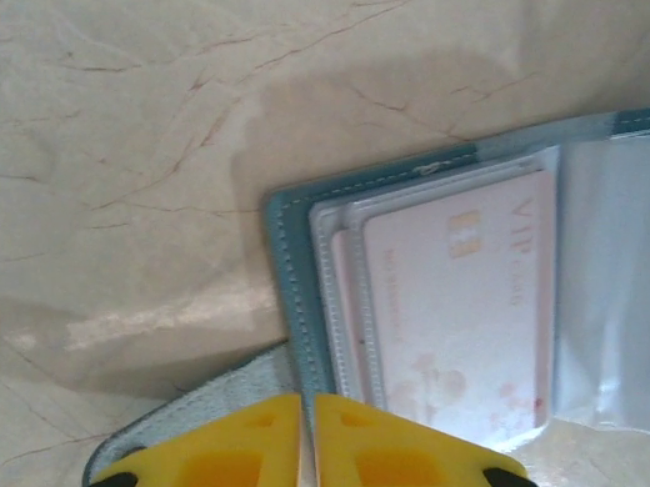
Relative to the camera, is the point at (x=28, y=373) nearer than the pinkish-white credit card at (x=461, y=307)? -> yep
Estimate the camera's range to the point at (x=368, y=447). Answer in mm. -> 70 mm
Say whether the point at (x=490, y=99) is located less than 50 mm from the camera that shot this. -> nope
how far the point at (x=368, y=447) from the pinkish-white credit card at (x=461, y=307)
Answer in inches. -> 2.8 in
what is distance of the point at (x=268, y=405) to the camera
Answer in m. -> 0.084 m
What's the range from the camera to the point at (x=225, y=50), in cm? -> 10.3 cm
